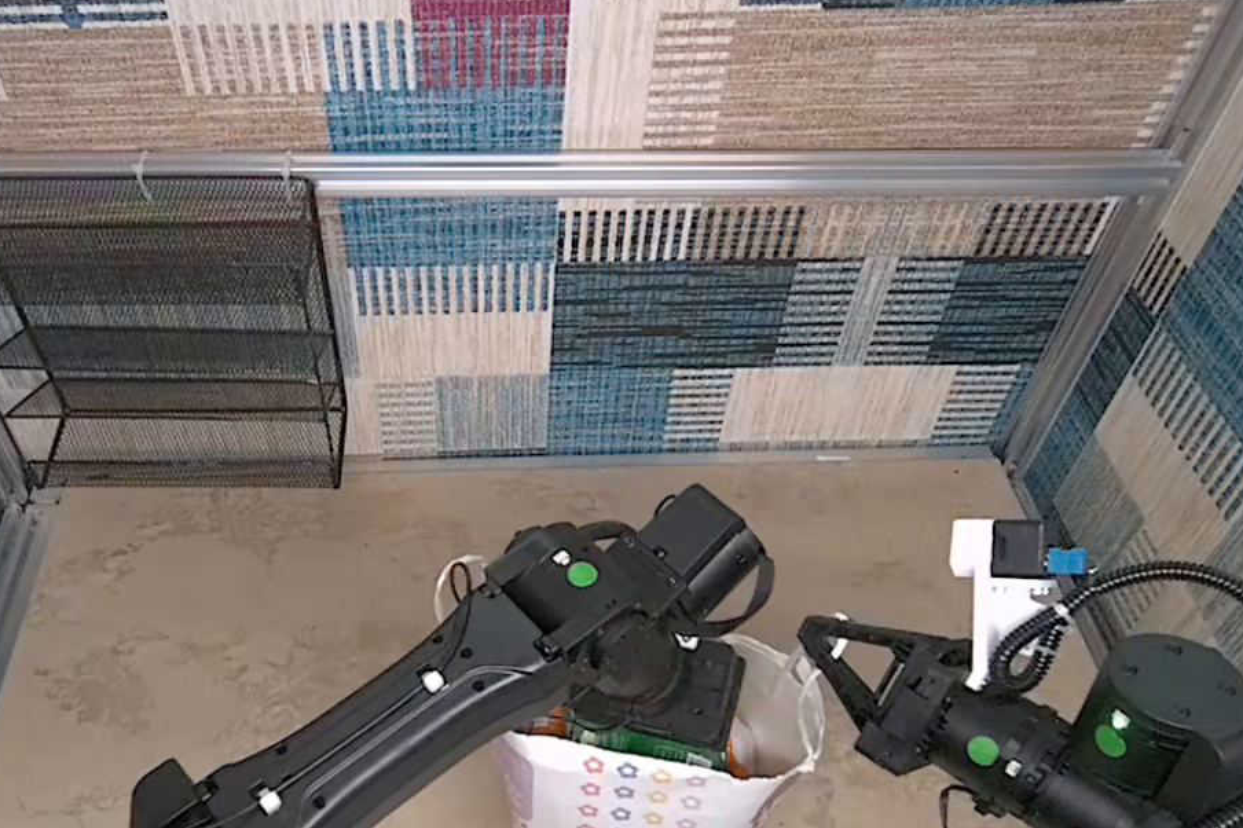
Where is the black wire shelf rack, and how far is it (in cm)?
(127, 330), 112.6 cm
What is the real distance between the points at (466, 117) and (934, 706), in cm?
68.2
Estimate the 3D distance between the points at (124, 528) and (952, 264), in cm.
94.4
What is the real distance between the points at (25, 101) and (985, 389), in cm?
106.6
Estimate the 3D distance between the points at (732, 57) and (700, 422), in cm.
44.3
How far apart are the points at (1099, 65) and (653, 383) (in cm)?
50.7
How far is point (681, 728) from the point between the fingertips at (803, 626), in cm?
10.1
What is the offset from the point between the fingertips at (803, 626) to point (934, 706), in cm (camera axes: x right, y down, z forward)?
3.7, 3.5, -9.9
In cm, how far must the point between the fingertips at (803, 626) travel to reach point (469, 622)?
23.0
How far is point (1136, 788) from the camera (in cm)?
47.7
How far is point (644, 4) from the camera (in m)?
0.878
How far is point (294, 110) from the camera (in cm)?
94.2
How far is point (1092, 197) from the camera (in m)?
1.042
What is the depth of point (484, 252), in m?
1.077
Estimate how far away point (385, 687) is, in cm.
50.9
